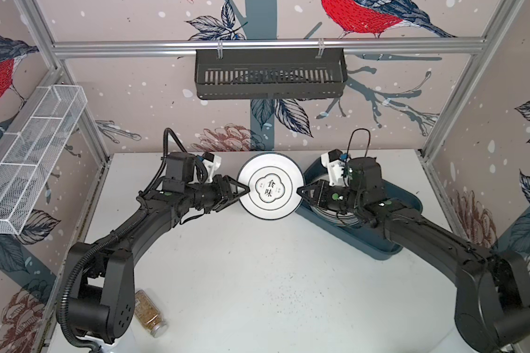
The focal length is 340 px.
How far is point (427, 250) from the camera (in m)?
0.559
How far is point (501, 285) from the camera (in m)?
0.506
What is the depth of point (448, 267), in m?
0.517
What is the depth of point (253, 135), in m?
1.214
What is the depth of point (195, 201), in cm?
77.4
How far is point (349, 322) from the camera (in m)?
0.860
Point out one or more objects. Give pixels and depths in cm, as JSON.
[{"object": "black hanging wire basket", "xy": [221, 73], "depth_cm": 95.4}, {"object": "aluminium horizontal frame bar", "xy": [215, 49], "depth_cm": 91.4}, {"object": "spice jar with granules", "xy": [147, 314], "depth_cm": 82.3}]
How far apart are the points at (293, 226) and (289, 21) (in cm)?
58.6
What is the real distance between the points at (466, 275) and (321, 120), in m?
0.799
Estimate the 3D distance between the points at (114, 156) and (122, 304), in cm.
85.6
